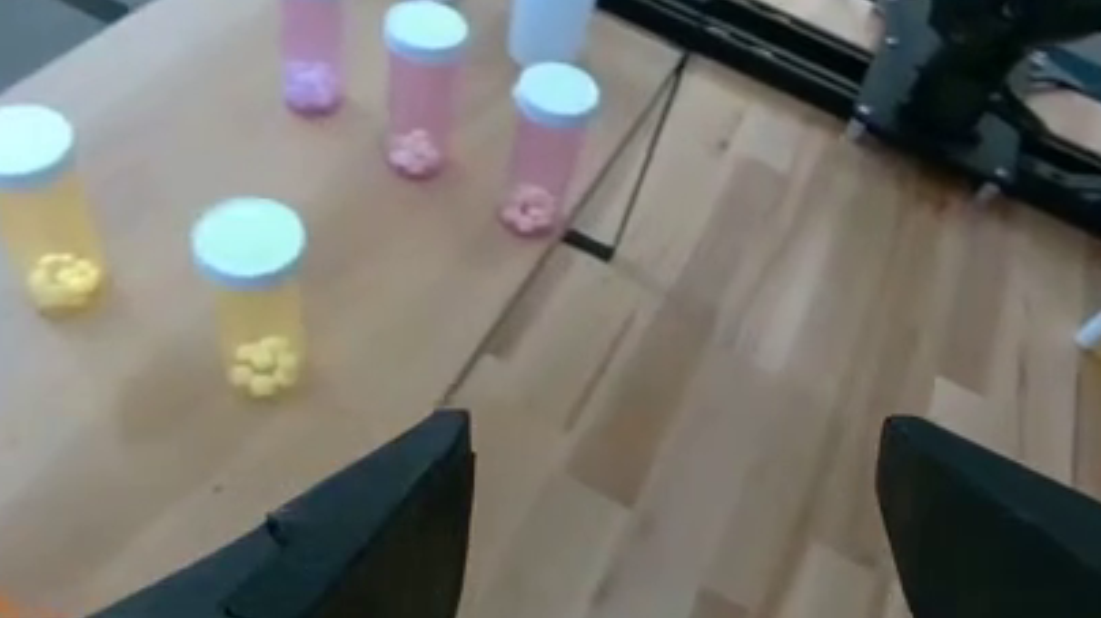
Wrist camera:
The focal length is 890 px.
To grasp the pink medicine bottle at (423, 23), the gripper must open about 0.024 m.
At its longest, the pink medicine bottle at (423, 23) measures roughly 0.064 m.
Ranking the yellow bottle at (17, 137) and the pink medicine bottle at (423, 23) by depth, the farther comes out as the pink medicine bottle.
